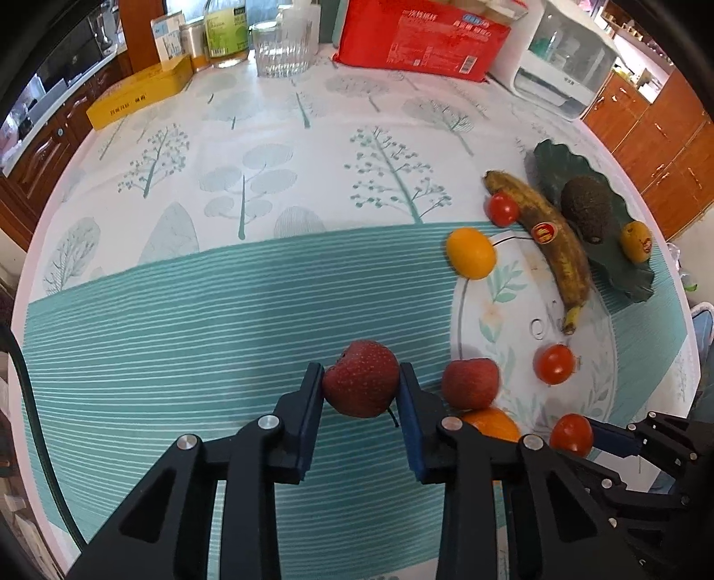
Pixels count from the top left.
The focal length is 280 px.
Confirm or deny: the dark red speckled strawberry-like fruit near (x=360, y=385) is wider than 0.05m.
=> No
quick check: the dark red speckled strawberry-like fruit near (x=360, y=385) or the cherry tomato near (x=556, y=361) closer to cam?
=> dark red speckled strawberry-like fruit
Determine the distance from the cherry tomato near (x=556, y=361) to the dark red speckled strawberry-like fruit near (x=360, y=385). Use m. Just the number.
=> 0.141
